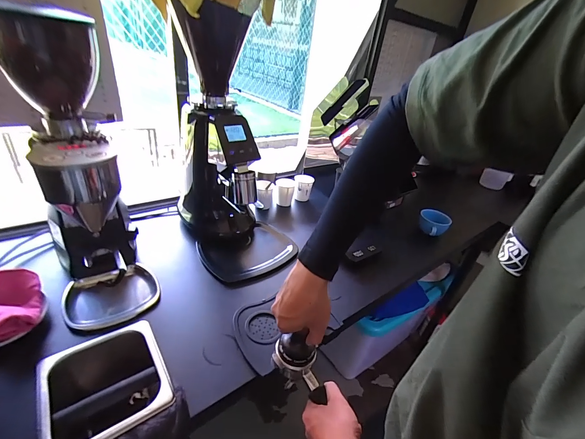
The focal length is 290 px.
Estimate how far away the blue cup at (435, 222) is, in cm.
93.6
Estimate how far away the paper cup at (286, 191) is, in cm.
99.9
